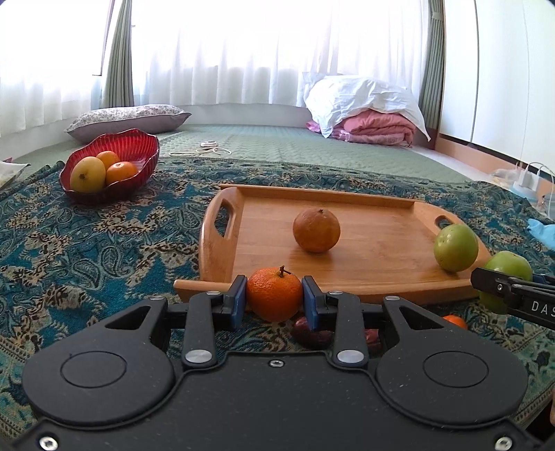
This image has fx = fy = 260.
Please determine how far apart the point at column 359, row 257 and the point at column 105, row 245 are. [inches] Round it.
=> 12 inches.
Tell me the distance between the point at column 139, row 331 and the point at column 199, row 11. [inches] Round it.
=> 75 inches.
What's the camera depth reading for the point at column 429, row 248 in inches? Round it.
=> 12 inches.
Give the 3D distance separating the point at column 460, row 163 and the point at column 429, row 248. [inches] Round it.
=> 52 inches.
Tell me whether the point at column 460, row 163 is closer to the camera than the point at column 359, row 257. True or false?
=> False.
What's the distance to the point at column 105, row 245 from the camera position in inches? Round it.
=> 11 inches.
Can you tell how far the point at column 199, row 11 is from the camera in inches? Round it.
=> 49 inches.
